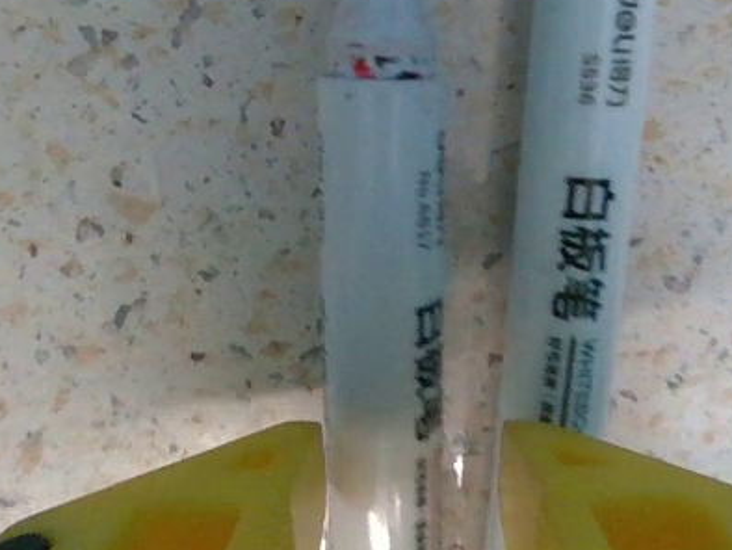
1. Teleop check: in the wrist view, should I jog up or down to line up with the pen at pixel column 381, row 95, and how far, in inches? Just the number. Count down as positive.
-1.8
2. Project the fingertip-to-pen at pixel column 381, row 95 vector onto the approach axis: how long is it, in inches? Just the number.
0.4
